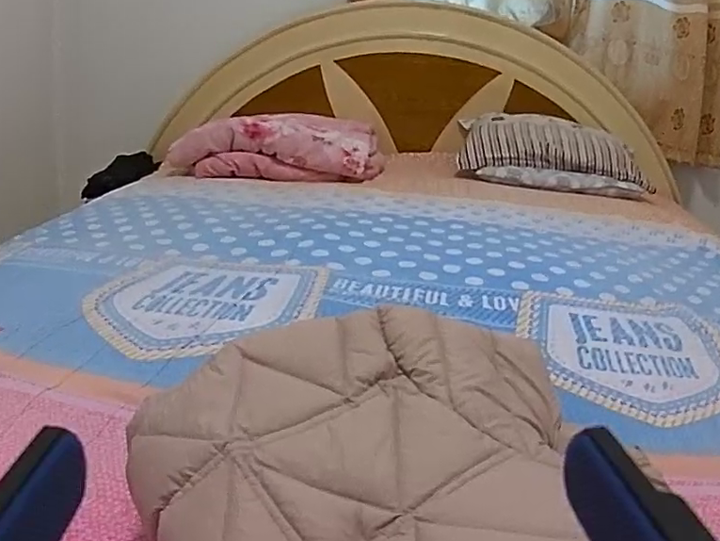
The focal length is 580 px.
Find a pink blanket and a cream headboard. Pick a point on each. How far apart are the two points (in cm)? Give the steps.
Pink blanket: pixel (249, 147), depth ≈ 148.4 cm
Cream headboard: pixel (401, 66), depth ≈ 184.2 cm
Difference across the image ≈ 57.8 cm
Depth difference = 184.2 - 148.4 = 35.8 cm
Straight-line distance = sqrt(difference across the image^2 + depth difference^2) = sqrt(57.8^2 + 35.8^2) = 68.0 cm
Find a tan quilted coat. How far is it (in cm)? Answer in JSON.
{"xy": [348, 492], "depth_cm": 26.9}
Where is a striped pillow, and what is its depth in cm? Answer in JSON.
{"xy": [548, 142], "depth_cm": 160.6}
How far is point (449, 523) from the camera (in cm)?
24.5
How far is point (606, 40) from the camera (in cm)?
171.0
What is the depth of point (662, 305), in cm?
80.2
